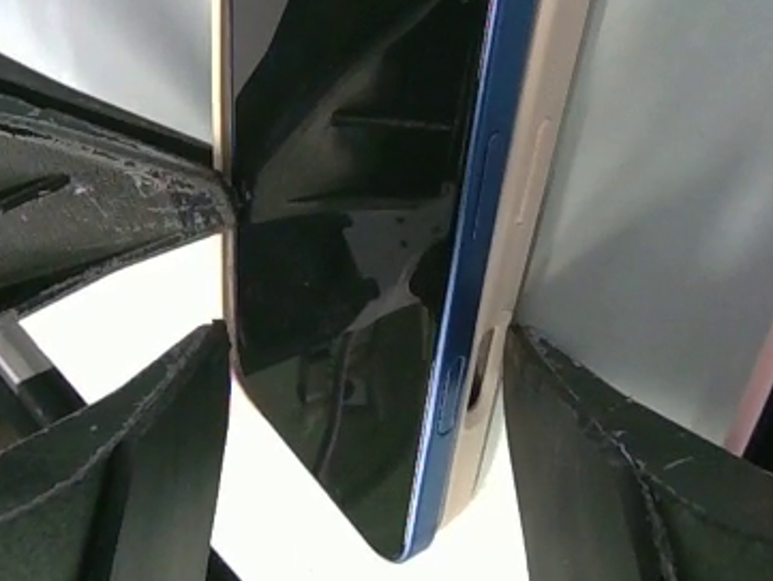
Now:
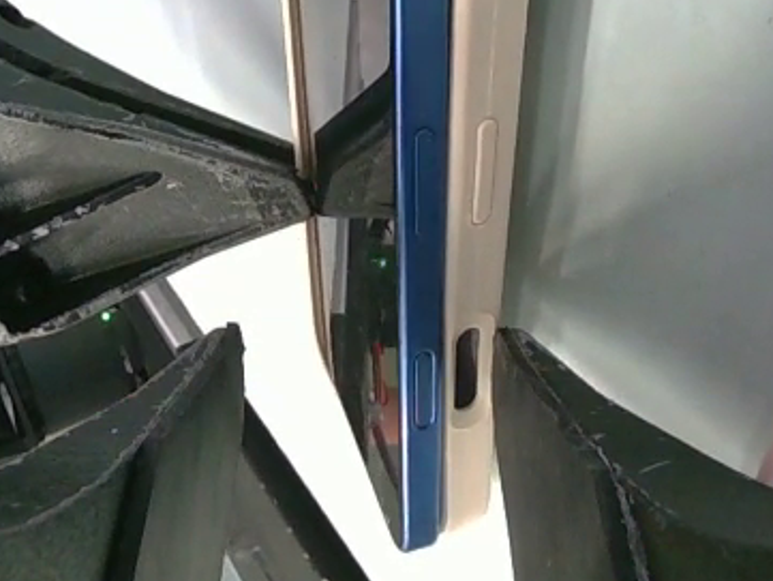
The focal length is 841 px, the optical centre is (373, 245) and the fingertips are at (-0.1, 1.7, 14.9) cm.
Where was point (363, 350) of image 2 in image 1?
[293, 361]
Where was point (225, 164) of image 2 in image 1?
[146, 165]
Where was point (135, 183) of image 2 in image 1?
[39, 187]
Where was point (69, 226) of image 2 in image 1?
out of view
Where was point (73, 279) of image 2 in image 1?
out of view
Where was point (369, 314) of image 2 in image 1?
[304, 325]
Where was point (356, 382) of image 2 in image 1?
[286, 394]
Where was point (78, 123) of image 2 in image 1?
out of view
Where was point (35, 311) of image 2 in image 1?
out of view
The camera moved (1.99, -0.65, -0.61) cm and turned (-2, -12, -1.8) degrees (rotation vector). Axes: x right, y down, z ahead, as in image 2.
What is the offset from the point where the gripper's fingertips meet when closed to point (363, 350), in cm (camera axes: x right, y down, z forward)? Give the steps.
In image 1: (293, 361)
Lens distortion: small
With the camera's turn undone = (293, 361) rotated by (2, 12, 1.8) degrees = (467, 331)
Shift in x = 467 − 363 = 104 px
Pixels from centre = 467 − 373 = 94 px
Depth = (focal length × move right − pixels from centre × move ahead) ÷ shift = (841 × 1.99 − 94 × (-0.61)) ÷ 104 = (1673.59 − (-57.34)) ÷ 104 = 1730.93 ÷ 104 = 16.6 cm
Right of the camera = (x − centre x) × depth ÷ focal length = (363 − 373) × 16.6 ÷ 841 = -0.2 cm
Down from the camera = (y − centre y) × depth ÷ focal length = (350 − 245) × 16.6 ÷ 841 = 2.1 cm
From the fingertips = (right, down, depth) − fingertips = (-0.2, 2.1, 16.6) − (-0.1, 1.7, 14.9) = (-0.1, 0.4, 1.7) cm
Between the fingers? maybe
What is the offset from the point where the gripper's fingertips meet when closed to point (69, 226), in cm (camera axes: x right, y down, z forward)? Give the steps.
In image 1: out of view, so can't triangulate
Estimated depth ≈ 19.6 cm
Right of the camera = (x − centre x) × depth ÷ focal length = (69 − 373) × 19.6 ÷ 841 = -7.1 cm
Down from the camera = (y − centre y) × depth ÷ focal length = (226 − 245) × 19.6 ÷ 841 = -0.4 cm
From the fingertips = (right, down, depth) − fingertips = (-7.1, -0.4, 19.6) − (-0.1, 1.7, 14.9) = (-7.0, -2.1, 4.7) cm
Between the fingers? no
